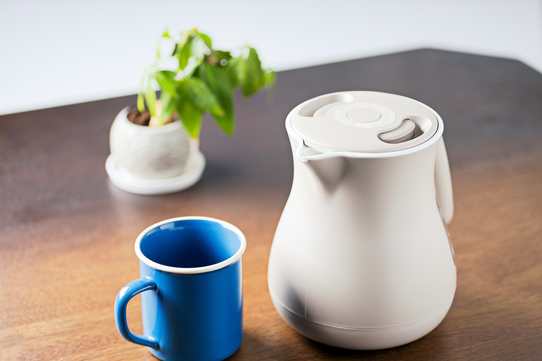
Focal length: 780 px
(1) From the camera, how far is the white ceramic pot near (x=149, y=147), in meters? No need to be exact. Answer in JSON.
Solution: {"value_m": 0.88}
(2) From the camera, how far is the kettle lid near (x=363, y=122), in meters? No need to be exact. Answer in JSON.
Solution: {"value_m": 0.63}
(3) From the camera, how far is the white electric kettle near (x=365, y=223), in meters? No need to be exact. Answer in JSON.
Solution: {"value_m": 0.61}
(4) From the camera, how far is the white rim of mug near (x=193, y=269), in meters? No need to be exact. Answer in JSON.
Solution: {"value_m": 0.61}
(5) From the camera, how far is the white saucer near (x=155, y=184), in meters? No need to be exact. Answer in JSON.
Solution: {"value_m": 0.89}
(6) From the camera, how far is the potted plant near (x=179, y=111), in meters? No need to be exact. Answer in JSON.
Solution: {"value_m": 0.82}
